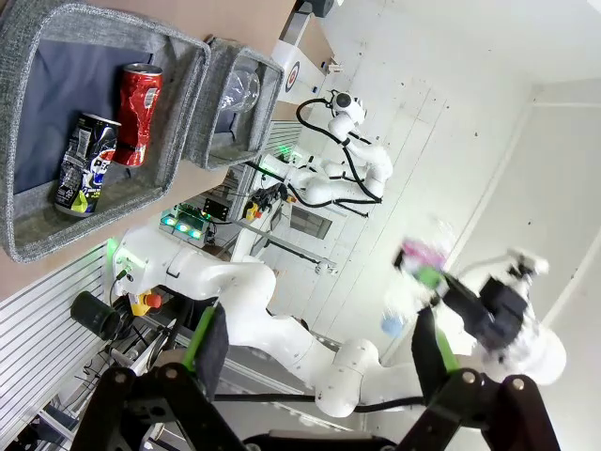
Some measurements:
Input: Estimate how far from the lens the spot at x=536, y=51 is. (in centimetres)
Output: 233.3 cm.
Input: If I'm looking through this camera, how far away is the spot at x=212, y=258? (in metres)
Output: 0.821 m.
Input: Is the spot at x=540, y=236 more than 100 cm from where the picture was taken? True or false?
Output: True.
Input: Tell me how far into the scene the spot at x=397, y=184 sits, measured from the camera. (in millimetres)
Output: 3605 mm.
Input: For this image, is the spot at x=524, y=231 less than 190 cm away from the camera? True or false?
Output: False.
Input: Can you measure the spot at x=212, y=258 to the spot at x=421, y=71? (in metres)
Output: 3.284 m.
